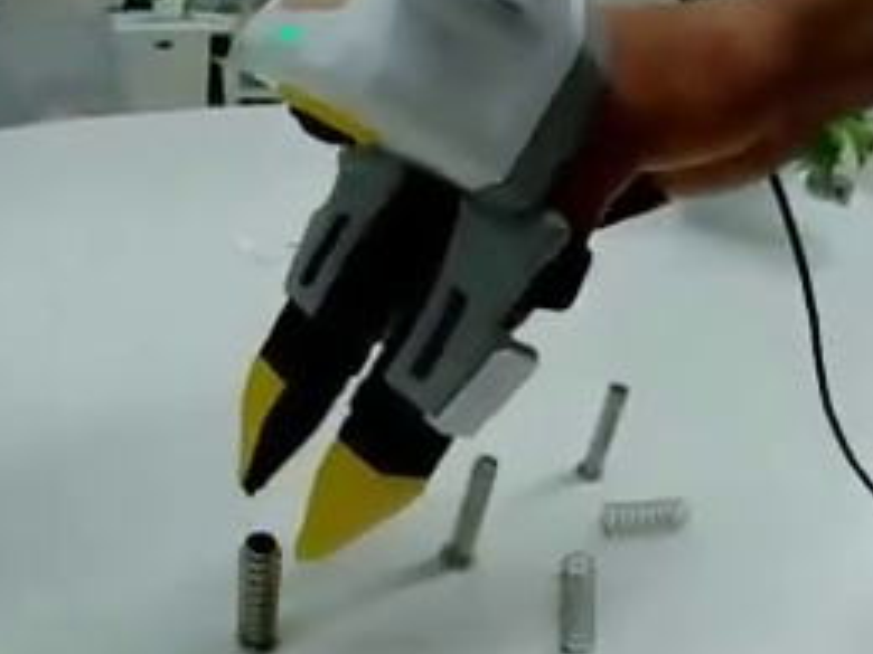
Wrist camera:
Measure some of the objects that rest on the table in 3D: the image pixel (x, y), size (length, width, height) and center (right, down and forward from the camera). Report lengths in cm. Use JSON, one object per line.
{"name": "silver metal spring", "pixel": [260, 558], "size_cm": [1.3, 1.3, 5.5], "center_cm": [-6.5, 10.2, 24.4]}

